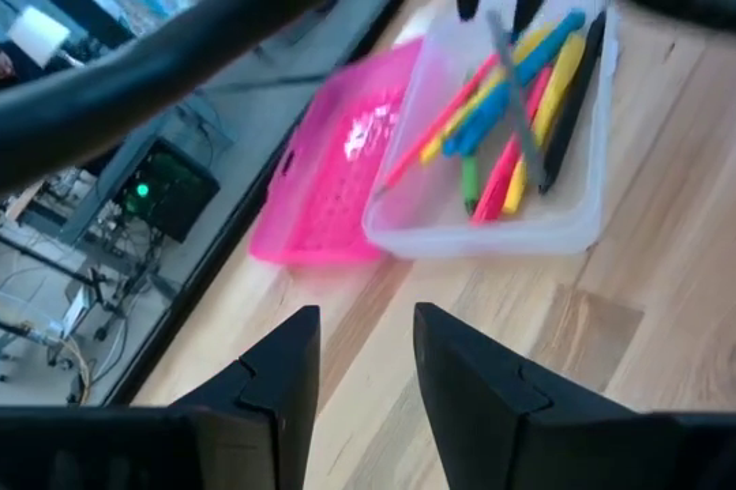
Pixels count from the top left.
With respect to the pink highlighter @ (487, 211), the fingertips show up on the left side of the frame.
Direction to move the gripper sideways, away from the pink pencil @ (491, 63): left.
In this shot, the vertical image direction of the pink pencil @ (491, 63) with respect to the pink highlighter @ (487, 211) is up.
